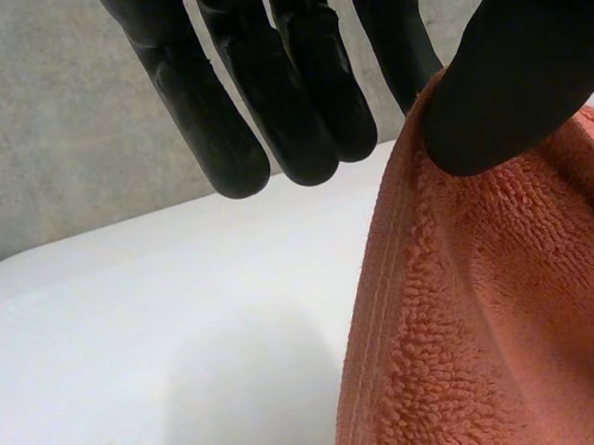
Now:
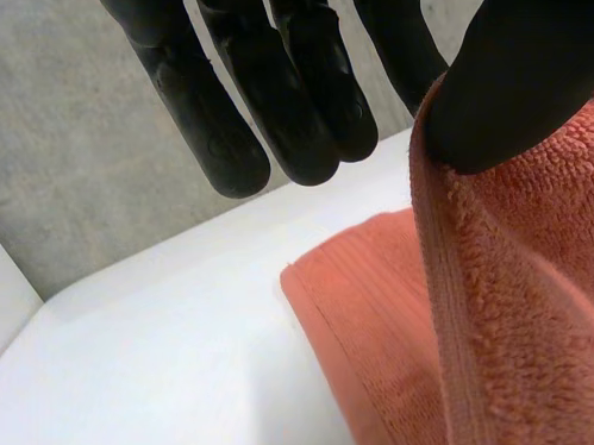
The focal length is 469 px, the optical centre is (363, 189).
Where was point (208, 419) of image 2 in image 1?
[174, 405]
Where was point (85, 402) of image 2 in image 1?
[42, 378]
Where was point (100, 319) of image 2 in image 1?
[53, 295]
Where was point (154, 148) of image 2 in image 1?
[123, 129]
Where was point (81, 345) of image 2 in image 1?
[33, 320]
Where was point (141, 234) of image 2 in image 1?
[96, 213]
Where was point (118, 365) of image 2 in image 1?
[77, 345]
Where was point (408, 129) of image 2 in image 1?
hidden
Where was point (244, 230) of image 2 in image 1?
[206, 224]
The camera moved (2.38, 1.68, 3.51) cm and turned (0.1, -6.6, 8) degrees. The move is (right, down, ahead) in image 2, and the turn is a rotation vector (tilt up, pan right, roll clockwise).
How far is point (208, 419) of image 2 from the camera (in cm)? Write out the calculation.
Match in image 1: (174, 405)
Lens distortion: small
With the camera's turn undone = (174, 405) rotated by (-0.1, 6.6, -8) degrees = (264, 418)
Parallax in x = 264 - 208 = 56 px
Pixels from centre = 264 - 363 = -99 px
Depth = (focal length · move right - pixels from centre · move ahead) / parallax = (469 · 2.38 - (-99) · 3.51) / 56 = (1116.22 - (-347.49)) / 56 = 1463.71 / 56 = 26.1 cm
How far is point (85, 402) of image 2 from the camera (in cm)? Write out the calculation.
Match in image 1: (42, 378)
Lens distortion: small
With the camera's turn undone = (42, 378) rotated by (-0.1, 6.6, -8) degrees = (142, 403)
Parallax in x = 142 - 85 = 57 px
Pixels from centre = 142 - 363 = -221 px
Depth = (focal length · move right - pixels from centre · move ahead) / parallax = (469 · 2.38 - (-221) · 3.51) / 57 = (1116.22 - (-775.71)) / 57 = 1891.93 / 57 = 33.2 cm
